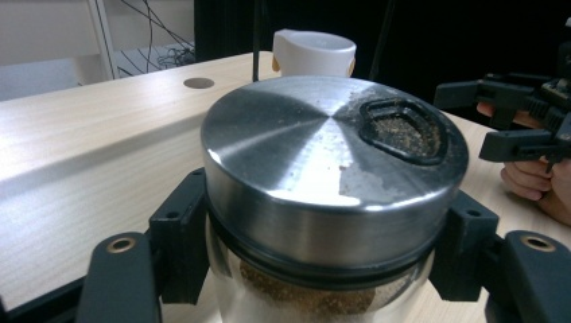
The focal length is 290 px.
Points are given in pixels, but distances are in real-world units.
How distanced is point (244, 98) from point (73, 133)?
1.168 ft

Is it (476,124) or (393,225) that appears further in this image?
(476,124)

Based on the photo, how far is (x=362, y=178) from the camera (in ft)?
0.20

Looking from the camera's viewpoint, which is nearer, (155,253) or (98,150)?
(155,253)

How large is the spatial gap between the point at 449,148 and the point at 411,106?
0.059ft

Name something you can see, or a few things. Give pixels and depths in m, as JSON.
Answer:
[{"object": "steel lid", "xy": [330, 151], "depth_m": 0.068}]

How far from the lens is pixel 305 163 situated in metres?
0.07

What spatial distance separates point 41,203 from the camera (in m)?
0.26

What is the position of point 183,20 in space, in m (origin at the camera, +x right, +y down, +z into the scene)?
(-0.595, -0.826, 1.701)

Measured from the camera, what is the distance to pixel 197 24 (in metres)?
1.48

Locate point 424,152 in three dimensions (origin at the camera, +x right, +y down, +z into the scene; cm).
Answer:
(3.2, -0.2, 6.8)

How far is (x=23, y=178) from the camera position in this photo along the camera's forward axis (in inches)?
11.02

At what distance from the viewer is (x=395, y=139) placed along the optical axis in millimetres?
72

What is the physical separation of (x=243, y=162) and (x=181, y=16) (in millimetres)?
1912

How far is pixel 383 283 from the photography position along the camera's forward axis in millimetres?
67

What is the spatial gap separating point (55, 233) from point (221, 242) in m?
0.24

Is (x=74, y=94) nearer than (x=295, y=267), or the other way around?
(x=295, y=267)

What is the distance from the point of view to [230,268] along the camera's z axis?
7.5 centimetres
